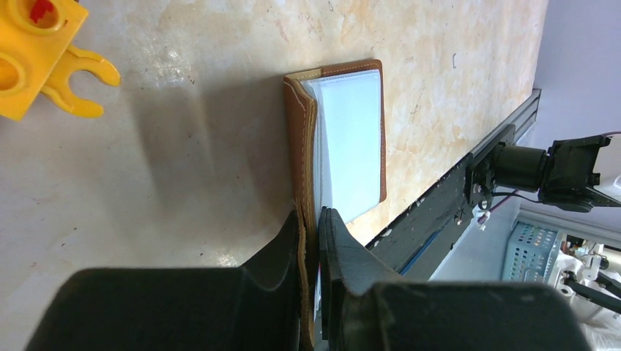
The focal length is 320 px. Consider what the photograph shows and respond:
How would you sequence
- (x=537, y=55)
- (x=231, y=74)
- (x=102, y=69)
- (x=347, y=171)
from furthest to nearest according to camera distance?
(x=537, y=55)
(x=347, y=171)
(x=231, y=74)
(x=102, y=69)

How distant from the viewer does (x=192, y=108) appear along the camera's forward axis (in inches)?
5.12

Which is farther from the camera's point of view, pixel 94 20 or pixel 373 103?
pixel 373 103

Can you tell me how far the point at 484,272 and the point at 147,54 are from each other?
69.0 centimetres

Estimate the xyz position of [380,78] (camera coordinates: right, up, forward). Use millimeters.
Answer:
(43, 65, 213)

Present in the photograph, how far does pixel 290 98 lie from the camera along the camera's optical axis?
0.156 metres

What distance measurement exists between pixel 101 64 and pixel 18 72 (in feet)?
0.069

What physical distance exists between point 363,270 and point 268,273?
0.95 inches

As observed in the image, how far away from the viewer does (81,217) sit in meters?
0.109

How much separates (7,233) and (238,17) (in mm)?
113

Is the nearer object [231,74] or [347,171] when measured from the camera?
[231,74]

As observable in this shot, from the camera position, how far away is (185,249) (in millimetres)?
142

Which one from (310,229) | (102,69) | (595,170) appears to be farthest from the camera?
(595,170)

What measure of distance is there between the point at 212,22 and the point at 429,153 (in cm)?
24.7

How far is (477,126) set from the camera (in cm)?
41.0

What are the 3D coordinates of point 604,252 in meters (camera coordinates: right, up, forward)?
(0.989, -0.264, 1.071)

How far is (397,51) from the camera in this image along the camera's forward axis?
0.762 feet

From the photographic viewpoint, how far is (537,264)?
27.92 inches

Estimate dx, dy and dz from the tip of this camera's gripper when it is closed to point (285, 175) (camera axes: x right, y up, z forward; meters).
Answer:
(-0.017, 0.019, 0.028)

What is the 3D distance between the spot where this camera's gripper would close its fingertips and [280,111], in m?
0.058

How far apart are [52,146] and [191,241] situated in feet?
0.213

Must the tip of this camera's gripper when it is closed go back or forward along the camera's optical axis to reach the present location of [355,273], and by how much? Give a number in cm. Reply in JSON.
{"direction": "back", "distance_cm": 7.0}

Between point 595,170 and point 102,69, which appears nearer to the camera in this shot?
point 102,69

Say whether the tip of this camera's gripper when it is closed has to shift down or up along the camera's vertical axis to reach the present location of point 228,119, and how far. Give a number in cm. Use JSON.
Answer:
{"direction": "up", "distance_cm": 4.5}

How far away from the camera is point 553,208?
742 mm

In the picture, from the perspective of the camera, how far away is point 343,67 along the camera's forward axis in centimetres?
18.9

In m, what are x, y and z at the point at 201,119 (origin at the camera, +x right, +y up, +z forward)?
(-0.049, 0.024, 0.134)
